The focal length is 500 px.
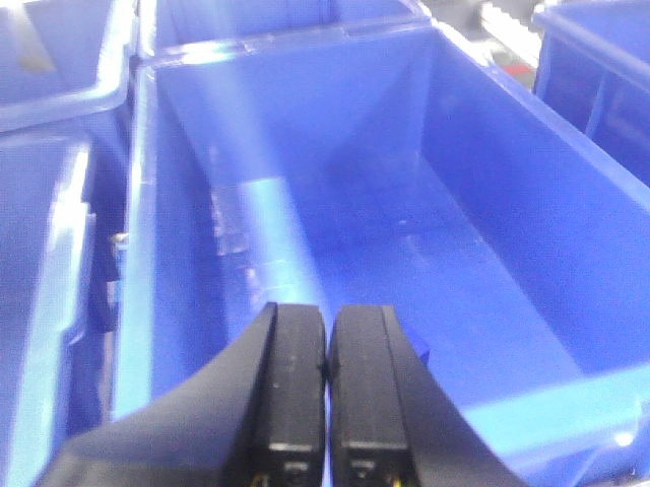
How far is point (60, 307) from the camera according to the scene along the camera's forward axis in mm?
300

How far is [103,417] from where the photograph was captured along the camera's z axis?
36.4 cm

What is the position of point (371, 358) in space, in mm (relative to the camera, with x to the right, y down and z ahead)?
(11, 25, 94)

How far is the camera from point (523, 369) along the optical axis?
1.398 ft

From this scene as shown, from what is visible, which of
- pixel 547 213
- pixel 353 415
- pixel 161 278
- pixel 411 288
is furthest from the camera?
pixel 411 288

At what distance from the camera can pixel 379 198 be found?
0.623 m

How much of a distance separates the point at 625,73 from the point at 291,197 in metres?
0.376

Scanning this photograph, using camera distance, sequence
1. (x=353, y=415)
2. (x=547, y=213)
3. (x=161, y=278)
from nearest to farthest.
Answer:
(x=353, y=415) < (x=161, y=278) < (x=547, y=213)

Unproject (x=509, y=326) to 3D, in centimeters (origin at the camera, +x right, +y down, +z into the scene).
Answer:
(17.6, 9.3, 46.0)

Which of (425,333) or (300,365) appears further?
(425,333)

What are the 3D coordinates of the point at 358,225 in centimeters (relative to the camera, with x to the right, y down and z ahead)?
(5.1, 0.2, 58.5)

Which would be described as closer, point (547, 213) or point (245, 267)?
point (547, 213)

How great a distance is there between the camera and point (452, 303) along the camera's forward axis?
0.485 m

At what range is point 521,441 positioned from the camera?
224 millimetres

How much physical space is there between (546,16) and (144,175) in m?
0.500

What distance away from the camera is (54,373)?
0.266 m

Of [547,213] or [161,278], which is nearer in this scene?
[161,278]

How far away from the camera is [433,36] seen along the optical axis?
59.5 centimetres

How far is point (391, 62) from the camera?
60.5 centimetres

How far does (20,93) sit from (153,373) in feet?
2.136

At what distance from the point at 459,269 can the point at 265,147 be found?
0.277m

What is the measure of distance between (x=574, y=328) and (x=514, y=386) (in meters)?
0.070

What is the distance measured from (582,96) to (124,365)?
1.775 ft
